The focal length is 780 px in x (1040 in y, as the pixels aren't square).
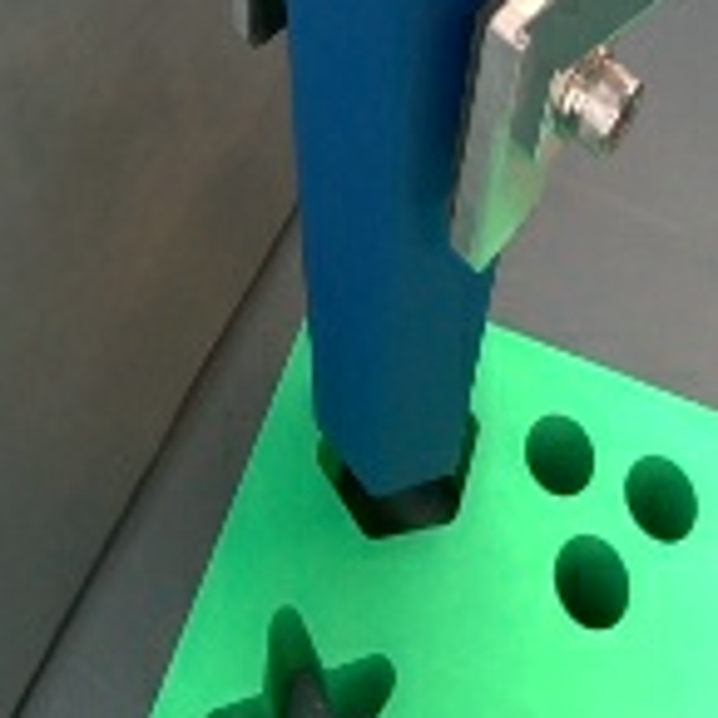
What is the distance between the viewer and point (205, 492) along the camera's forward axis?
0.31 metres

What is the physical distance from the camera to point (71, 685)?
0.28m

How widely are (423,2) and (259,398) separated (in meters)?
0.22

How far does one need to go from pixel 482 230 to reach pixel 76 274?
20.0 cm

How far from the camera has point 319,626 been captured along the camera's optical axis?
23.6 centimetres

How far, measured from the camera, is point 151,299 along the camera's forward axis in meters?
0.31

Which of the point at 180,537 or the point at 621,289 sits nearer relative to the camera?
the point at 180,537

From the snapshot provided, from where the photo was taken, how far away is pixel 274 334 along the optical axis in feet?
1.10

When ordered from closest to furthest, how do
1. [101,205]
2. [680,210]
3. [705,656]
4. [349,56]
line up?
[349,56] < [705,656] < [101,205] < [680,210]

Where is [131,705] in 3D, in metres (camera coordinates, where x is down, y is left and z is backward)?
(0.091, 0.080, -0.278)

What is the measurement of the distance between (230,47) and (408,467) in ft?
0.59

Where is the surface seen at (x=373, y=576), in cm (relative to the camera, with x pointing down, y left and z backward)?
(4.9, -0.4, -24.2)

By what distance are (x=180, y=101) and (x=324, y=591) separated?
16.8 centimetres

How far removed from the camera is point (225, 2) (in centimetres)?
33.4

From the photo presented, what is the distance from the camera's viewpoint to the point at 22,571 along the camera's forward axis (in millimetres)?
275

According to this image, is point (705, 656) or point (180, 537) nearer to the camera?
point (705, 656)

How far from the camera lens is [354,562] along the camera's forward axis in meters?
0.24

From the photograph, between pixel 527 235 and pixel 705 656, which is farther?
pixel 527 235

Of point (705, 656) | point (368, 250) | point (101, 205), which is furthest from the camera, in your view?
point (101, 205)

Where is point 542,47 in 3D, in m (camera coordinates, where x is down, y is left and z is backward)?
(-0.034, -0.027, -0.112)

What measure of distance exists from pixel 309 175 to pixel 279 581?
111 mm

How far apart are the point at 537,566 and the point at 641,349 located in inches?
4.69

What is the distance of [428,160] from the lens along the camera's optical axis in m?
0.14
